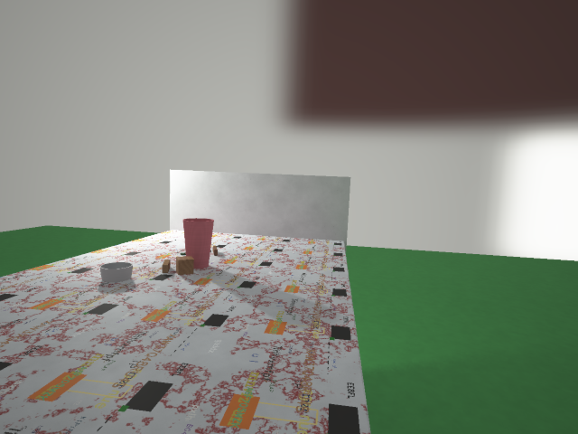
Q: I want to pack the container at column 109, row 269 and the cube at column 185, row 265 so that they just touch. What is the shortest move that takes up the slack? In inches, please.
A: 3.4 inches
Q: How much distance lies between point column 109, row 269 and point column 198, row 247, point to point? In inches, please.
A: 7.2 inches
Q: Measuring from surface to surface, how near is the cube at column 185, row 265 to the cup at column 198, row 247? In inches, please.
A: 0.4 inches
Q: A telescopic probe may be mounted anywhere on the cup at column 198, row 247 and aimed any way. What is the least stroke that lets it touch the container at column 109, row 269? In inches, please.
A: 4.8 inches
